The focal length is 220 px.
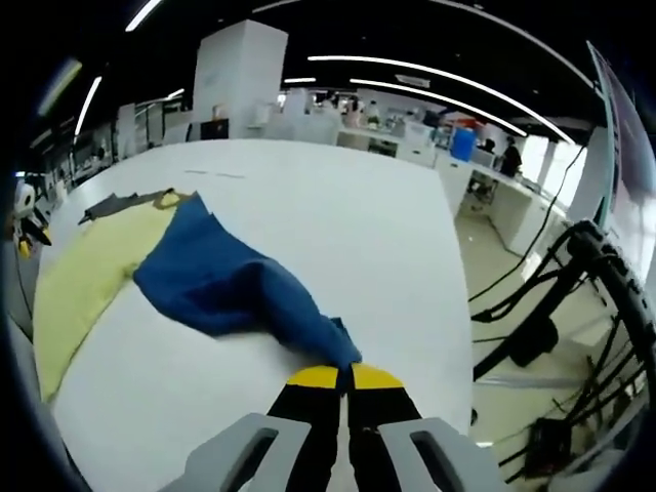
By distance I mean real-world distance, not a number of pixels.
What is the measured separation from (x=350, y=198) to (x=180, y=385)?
0.379m

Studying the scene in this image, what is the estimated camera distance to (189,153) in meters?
0.753

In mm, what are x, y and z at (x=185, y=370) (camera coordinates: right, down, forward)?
(-114, 80, 117)

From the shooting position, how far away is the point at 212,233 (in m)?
0.254

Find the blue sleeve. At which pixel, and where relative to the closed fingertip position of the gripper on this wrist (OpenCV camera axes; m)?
(236, 292), offset (-0.093, -0.031, 0.031)

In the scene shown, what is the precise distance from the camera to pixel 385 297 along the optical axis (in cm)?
20.6

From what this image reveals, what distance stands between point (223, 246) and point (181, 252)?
0.058 meters

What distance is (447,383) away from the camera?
136 millimetres

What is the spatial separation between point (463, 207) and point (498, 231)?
0.791 meters

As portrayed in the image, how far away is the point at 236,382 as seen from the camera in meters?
0.121

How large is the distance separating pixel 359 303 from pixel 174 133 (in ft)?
6.835

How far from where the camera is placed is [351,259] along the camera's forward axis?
0.247 m

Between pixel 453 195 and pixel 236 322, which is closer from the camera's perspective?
pixel 236 322

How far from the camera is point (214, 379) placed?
0.119 meters

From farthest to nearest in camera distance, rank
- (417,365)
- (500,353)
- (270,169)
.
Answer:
(270,169), (500,353), (417,365)

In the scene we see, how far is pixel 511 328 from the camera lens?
1168 millimetres

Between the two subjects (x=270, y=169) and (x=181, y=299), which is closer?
(x=181, y=299)

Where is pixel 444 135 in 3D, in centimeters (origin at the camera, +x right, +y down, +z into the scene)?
(279.2, -337.3, 456.3)
